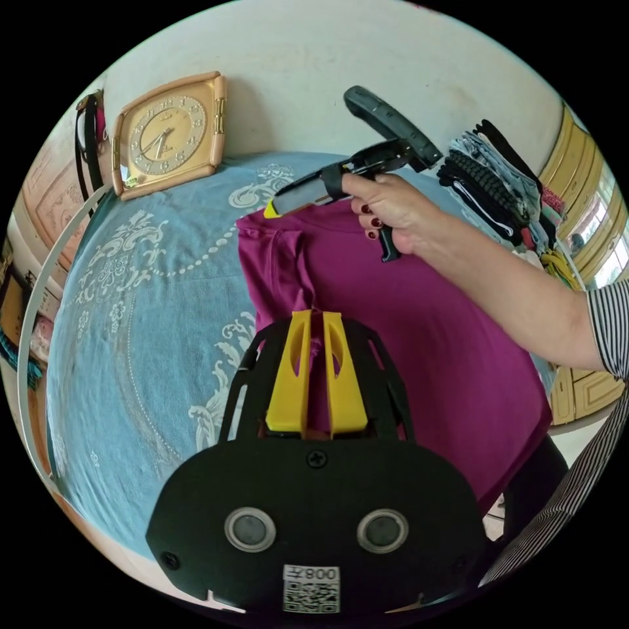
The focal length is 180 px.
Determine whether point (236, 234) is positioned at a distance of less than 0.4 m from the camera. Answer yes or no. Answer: yes
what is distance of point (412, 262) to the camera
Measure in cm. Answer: ~33.1 cm
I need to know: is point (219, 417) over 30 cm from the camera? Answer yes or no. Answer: no
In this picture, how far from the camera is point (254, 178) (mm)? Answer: ~404 mm
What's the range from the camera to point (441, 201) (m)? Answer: ~0.533 m
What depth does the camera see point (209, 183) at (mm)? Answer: ~383 mm
